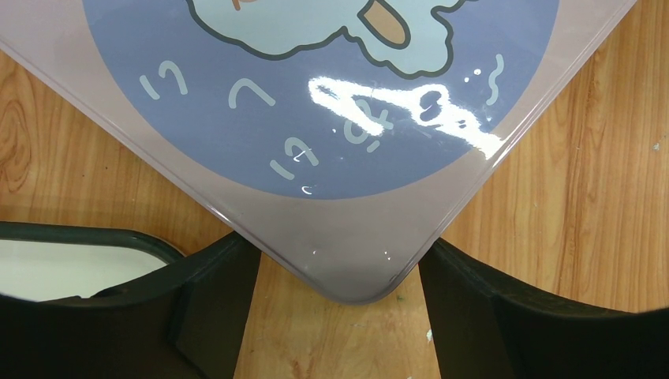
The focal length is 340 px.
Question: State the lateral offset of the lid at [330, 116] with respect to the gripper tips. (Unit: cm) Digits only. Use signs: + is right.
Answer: -0.3

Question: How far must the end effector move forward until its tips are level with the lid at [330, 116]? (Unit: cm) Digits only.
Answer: 1.2

